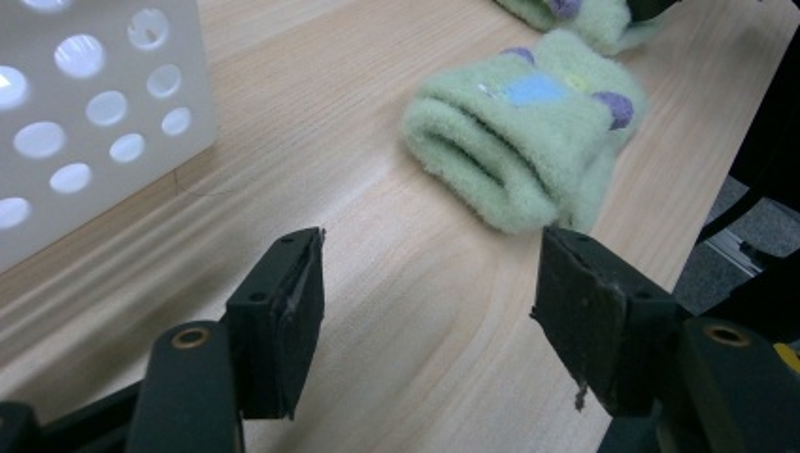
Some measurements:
1. Is a leftward sweep from the image centre the one that risks meeting the green fleece at pixel (521, 121)? Answer in JSON.
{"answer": "no"}
2. Does hugging the left side of the frame give less or more clearance from the green fleece at pixel (521, 121) than hugging the right side? Answer in JSON.
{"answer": "more"}
3. Splitting the photo down the middle, which half would be wrong to throw away if the purple pom-pom at pixel (617, 102) is needed, left or right? Answer in JSON.
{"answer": "right"}
